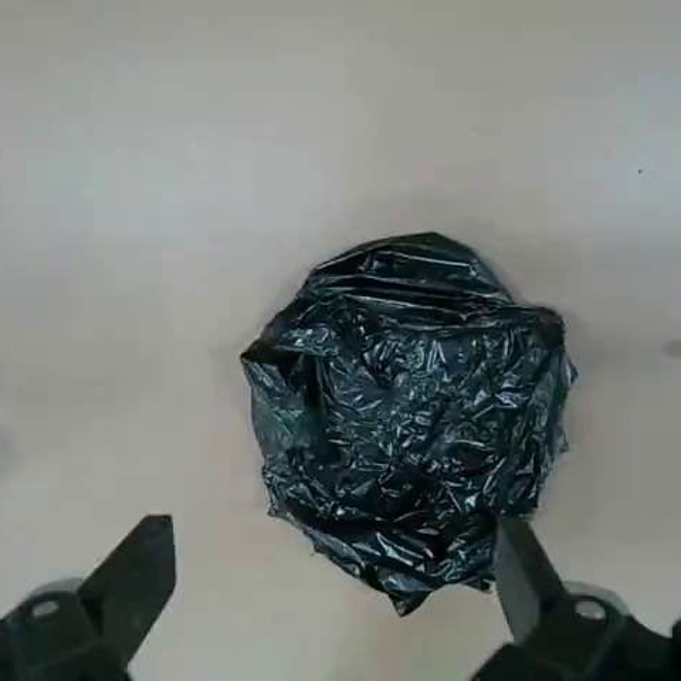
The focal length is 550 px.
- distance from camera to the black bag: 0.586 m
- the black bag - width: 0.331 m
